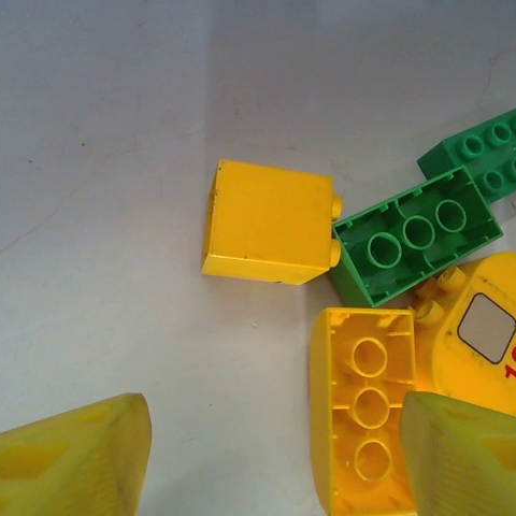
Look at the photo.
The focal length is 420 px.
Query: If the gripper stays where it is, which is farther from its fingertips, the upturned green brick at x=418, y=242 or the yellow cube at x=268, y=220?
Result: The upturned green brick
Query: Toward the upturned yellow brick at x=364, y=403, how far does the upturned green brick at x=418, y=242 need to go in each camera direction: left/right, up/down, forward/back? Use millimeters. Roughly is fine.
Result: Left 25 mm, down 54 mm, back 20 mm
